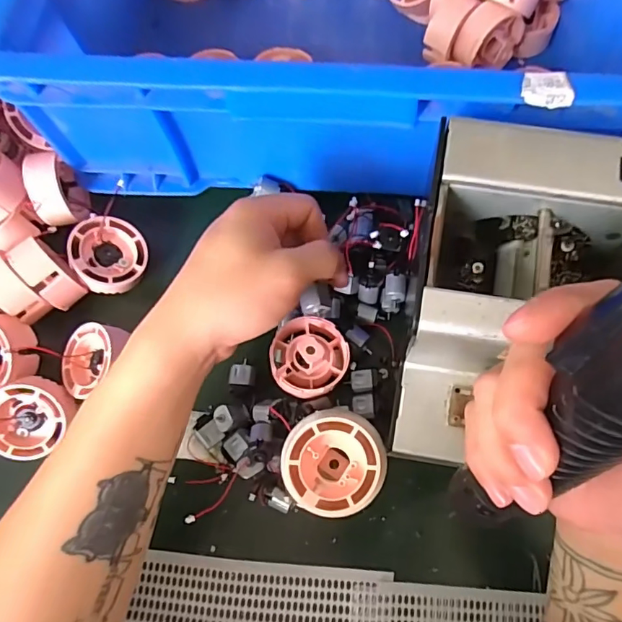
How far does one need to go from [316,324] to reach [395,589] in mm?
195

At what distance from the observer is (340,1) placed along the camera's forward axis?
0.50m

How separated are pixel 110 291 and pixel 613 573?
37.3 centimetres

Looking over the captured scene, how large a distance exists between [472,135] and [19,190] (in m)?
0.33

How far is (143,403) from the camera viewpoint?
0.842 feet

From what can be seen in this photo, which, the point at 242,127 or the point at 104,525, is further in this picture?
the point at 242,127

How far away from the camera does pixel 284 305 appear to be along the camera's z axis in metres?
0.27

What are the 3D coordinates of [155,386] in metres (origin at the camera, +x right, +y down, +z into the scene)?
(-0.079, 0.040, 0.258)

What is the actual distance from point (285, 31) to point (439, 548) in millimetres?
472

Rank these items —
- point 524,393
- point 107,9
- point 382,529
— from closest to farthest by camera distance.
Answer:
1. point 524,393
2. point 382,529
3. point 107,9

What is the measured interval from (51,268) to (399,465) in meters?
0.29

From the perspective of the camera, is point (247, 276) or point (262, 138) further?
point (262, 138)

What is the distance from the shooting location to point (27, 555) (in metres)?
0.25

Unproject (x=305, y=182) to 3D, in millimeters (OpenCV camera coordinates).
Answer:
(-2, -100, 405)

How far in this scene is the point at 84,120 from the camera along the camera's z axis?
0.40 meters

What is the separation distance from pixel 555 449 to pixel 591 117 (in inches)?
8.76

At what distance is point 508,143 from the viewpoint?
0.26 m

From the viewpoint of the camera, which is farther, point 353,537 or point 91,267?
point 91,267

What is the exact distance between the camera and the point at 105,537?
10.23 inches

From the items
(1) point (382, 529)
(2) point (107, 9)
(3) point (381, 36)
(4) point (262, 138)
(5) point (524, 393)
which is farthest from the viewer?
(3) point (381, 36)

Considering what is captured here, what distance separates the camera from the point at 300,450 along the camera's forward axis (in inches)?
10.98

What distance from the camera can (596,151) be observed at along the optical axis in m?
0.26

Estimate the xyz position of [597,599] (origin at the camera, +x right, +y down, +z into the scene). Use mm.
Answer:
(138, 139, 216)
